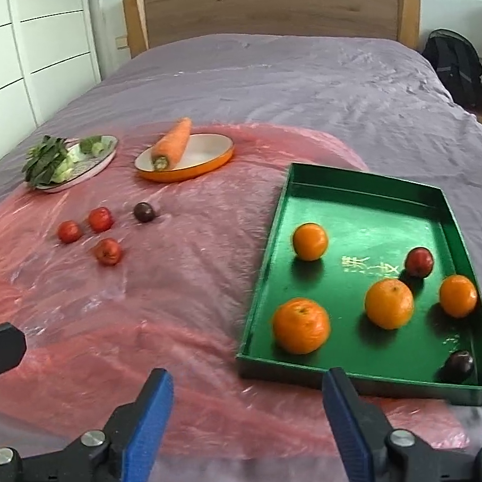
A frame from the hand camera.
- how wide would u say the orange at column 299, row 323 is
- 4.5 cm
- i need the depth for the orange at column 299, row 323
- 24.3 cm
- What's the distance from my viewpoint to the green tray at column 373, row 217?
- 38.0 cm
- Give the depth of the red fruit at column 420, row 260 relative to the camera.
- 29.6 cm
